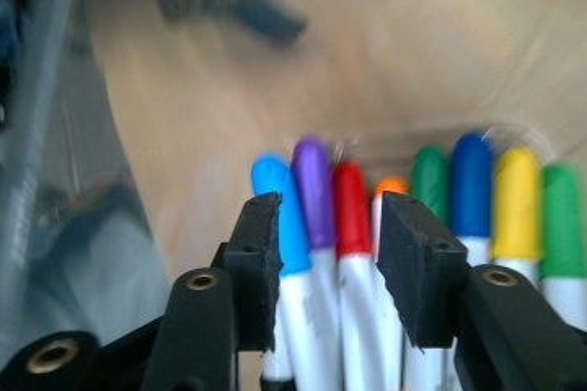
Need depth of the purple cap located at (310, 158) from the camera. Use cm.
15 cm.

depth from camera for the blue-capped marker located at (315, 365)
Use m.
0.14 m.

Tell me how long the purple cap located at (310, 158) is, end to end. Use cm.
5 cm.

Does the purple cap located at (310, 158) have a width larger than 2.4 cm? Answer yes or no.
No.

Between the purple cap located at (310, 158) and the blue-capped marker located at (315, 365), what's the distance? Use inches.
3 in.

